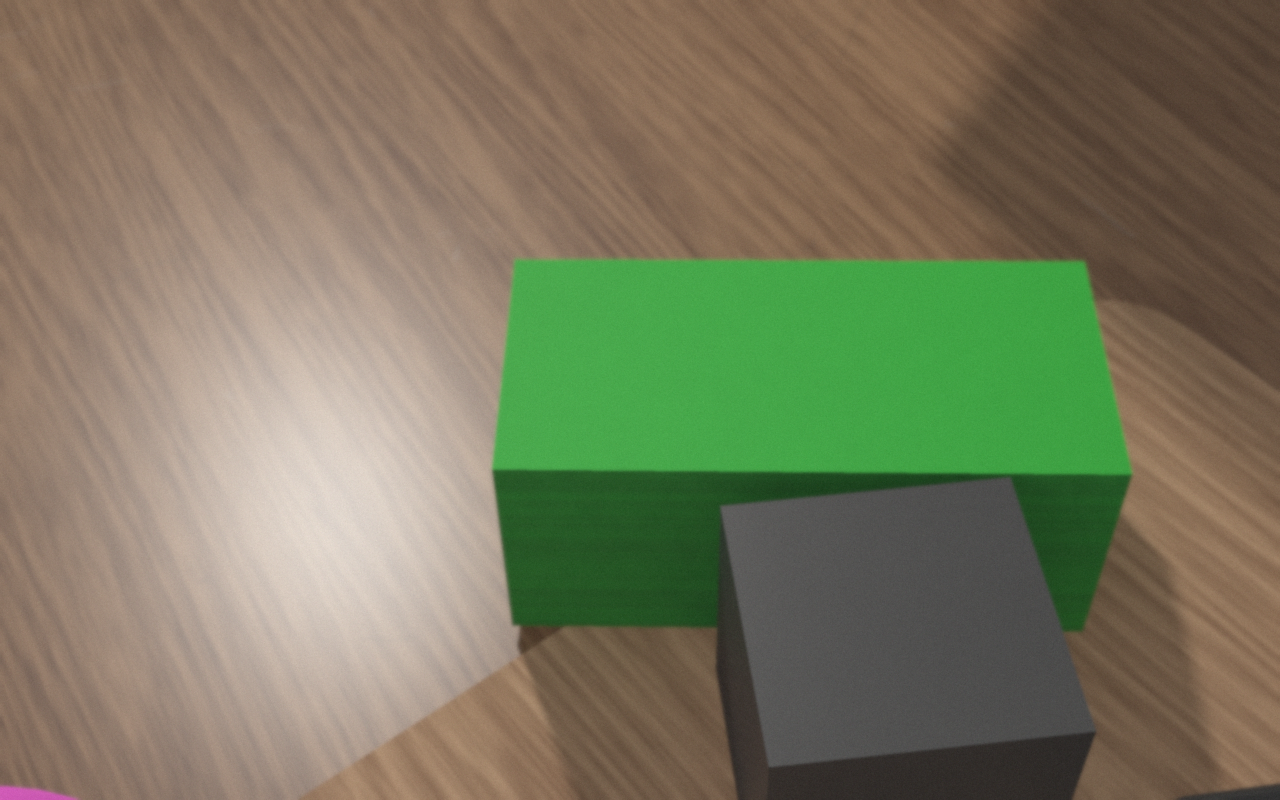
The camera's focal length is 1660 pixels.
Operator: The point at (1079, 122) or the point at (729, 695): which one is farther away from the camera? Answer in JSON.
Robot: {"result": "point at (1079, 122)"}
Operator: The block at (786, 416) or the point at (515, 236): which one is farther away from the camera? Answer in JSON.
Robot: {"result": "point at (515, 236)"}
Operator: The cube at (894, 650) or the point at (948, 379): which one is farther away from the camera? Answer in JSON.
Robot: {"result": "point at (948, 379)"}
